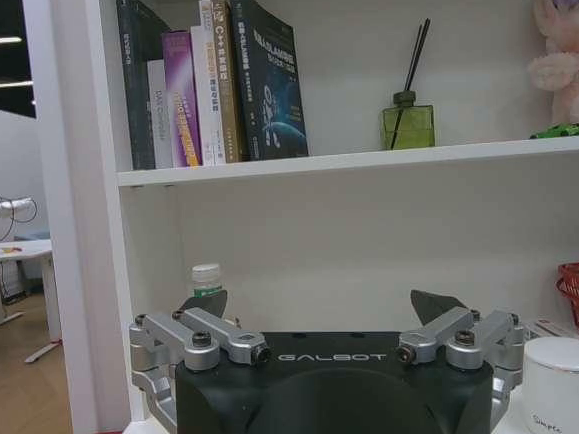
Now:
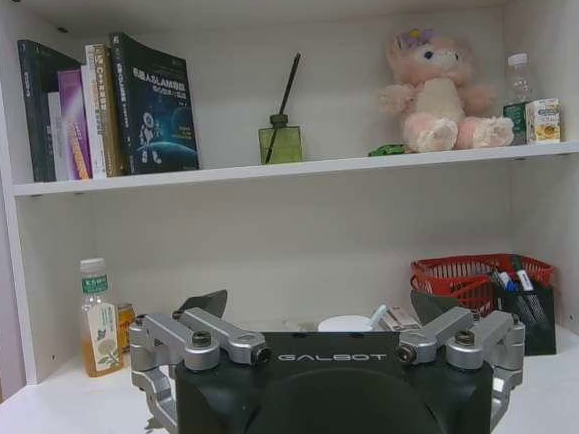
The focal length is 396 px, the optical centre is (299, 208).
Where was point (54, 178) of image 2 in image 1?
[154, 165]
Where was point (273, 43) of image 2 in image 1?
[396, 8]
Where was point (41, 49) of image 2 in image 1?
[140, 7]
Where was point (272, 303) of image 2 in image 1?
[389, 315]
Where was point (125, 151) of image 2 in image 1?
[246, 131]
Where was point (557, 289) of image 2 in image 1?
out of view
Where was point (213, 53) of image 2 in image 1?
[325, 20]
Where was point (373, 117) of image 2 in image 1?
[513, 96]
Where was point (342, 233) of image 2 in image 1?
[474, 233]
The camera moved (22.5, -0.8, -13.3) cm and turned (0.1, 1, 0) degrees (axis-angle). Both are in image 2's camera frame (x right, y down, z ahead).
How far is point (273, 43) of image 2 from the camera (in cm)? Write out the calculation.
Same point in image 1: (396, 8)
Lens distortion: small
With the camera's turn undone = (396, 8) rotated by (-0.1, -1, 0) degrees = (389, 10)
Disparity in x = 389 - 273 = 116 px
Pixels from centre = 389 - 299 = 90 px
Depth = (focal length * move right - pixels from centre * move ahead) / disparity = (396 * 22.5 - 90 * (-13.3)) / 116 = (8910 - (-1197)) / 116 = 10107 / 116 = 87.1 cm
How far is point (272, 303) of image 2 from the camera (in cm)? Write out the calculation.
Same point in image 1: (389, 315)
Lens distortion: small
With the camera's turn undone = (389, 315) rotated by (-0.1, -1, 0) degrees = (382, 315)
Disparity in x = 382 - 272 = 110 px
Pixels from centre = 382 - 299 = 83 px
Depth = (focal length * move right - pixels from centre * move ahead) / disparity = (396 * 22.5 - 83 * (-13.3)) / 110 = (8910 - (-1103.9)) / 110 = 10013.9 / 110 = 91.0 cm
